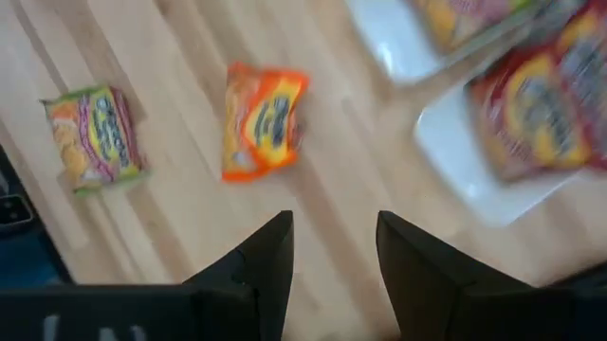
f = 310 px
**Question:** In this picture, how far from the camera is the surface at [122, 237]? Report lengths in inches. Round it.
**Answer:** 17

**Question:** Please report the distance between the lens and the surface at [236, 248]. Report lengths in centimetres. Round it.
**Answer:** 7

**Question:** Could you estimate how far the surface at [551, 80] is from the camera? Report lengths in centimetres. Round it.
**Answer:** 27

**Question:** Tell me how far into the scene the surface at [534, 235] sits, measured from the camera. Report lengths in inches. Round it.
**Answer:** 15

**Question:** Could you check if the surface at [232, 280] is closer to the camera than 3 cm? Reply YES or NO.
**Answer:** NO

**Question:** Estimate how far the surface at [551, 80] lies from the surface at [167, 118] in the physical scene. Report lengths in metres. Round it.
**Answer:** 0.44

